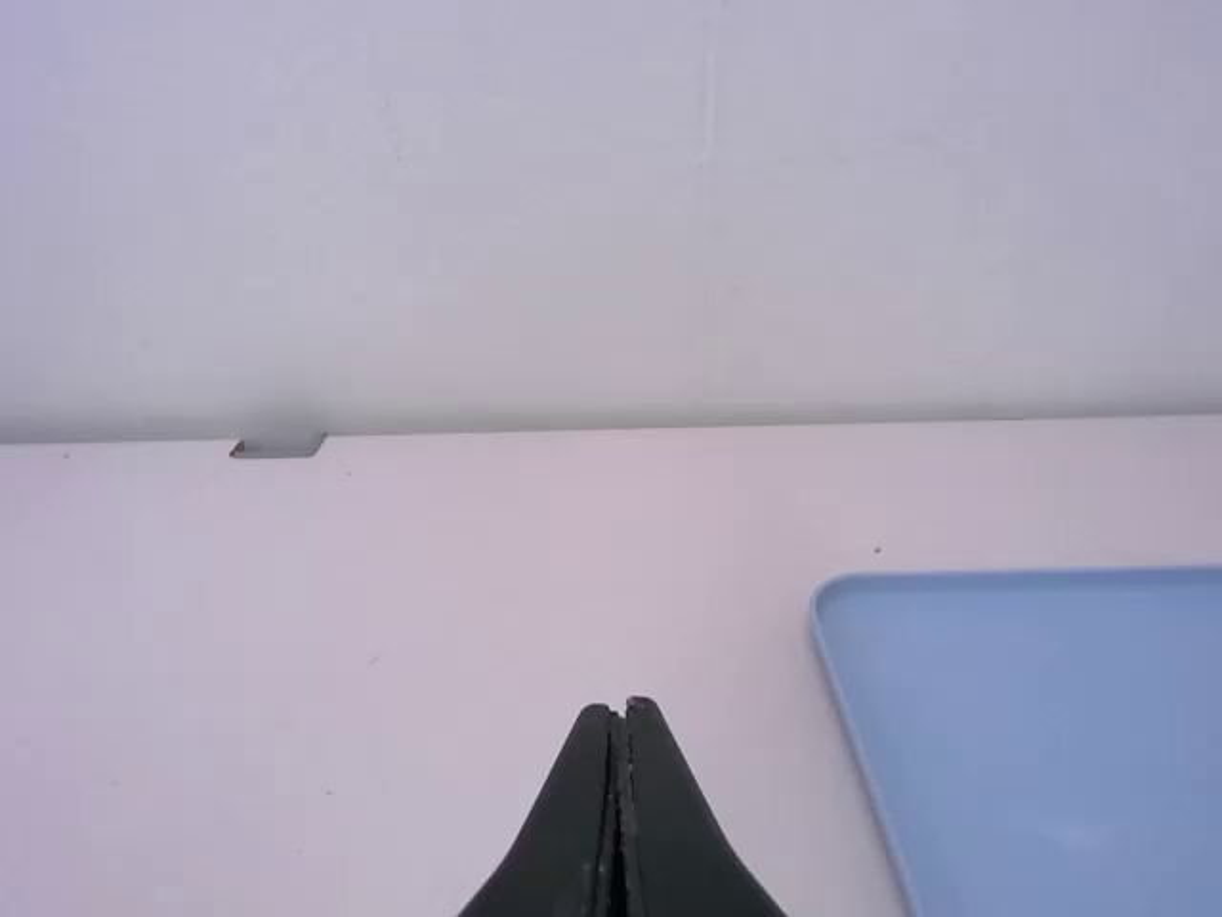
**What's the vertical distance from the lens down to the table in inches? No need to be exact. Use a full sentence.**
The camera is 11 inches above the table.

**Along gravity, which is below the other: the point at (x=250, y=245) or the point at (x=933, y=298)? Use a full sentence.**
Of the point at (x=250, y=245) and the point at (x=933, y=298), the point at (x=933, y=298) is lower.

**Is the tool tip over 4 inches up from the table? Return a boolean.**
true

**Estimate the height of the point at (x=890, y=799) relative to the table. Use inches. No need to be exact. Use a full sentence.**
Measured up from the table, the point at (x=890, y=799) is at 0 inches.

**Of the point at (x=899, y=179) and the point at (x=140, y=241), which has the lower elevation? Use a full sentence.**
Of the point at (x=899, y=179) and the point at (x=140, y=241), the point at (x=140, y=241) is lower.

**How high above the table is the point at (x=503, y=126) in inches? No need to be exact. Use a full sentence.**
The point at (x=503, y=126) is 8 inches above the table.

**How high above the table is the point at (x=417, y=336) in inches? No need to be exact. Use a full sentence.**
The point at (x=417, y=336) is 3 inches above the table.

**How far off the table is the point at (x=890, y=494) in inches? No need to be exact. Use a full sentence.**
Measured up from the table, the point at (x=890, y=494) is at 0 inches.

